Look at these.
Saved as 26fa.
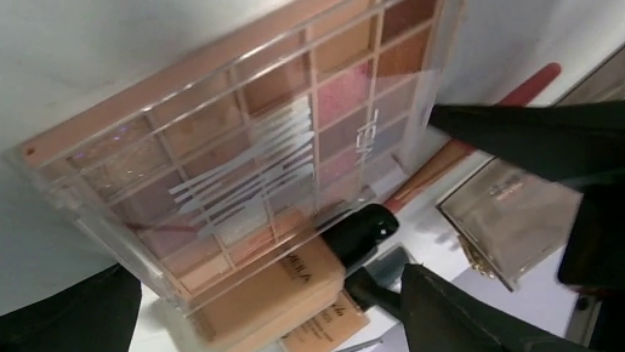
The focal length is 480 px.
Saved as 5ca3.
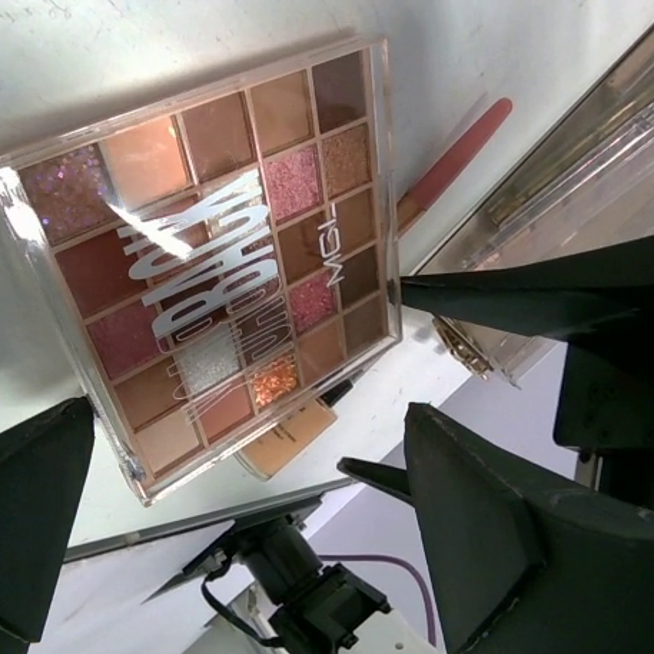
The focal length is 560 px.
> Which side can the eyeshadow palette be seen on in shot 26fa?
Left.
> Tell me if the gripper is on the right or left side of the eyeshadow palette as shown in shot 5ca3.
Right.
